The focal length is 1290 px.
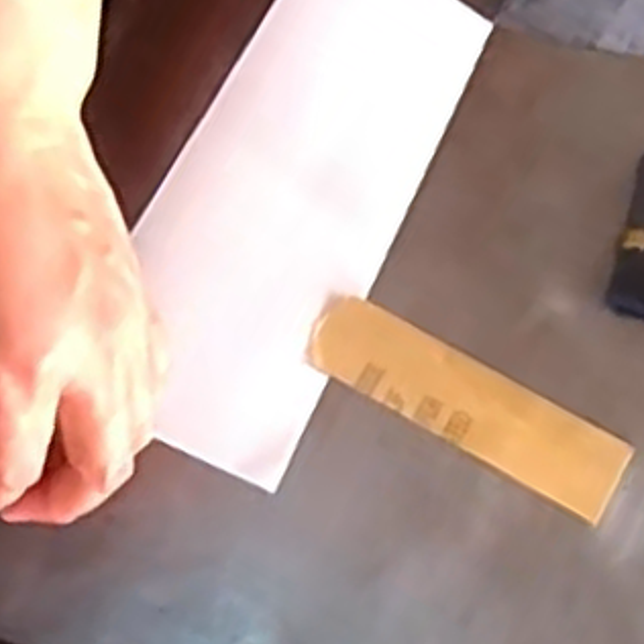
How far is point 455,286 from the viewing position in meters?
0.49

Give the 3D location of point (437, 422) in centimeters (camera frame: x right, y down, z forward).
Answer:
(4.4, 3.8, 48.8)

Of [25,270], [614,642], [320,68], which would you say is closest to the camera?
[25,270]

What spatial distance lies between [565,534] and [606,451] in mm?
34

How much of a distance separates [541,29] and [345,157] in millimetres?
95

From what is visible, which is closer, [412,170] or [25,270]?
[25,270]

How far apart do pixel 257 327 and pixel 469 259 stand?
0.281ft

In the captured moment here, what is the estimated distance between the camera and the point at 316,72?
1.700ft

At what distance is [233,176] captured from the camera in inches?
20.13

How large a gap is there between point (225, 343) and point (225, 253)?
3.6 centimetres

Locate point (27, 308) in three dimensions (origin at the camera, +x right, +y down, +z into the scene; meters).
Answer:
(-0.085, -0.004, 0.376)

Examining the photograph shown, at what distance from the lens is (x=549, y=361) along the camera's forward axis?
48.8 centimetres

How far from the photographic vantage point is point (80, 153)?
1.339ft

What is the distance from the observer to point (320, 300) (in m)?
0.49

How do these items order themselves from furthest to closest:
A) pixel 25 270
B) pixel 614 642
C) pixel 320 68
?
pixel 320 68
pixel 614 642
pixel 25 270

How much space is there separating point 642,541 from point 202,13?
271 mm

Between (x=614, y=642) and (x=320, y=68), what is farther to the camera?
(x=320, y=68)

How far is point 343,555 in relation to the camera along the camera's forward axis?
0.48m

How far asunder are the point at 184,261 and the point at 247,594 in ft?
0.42

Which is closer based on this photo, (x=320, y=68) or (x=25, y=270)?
(x=25, y=270)

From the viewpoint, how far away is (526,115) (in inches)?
19.85

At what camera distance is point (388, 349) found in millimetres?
491

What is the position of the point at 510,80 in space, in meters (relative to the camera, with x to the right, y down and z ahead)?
(0.075, -0.096, 0.507)
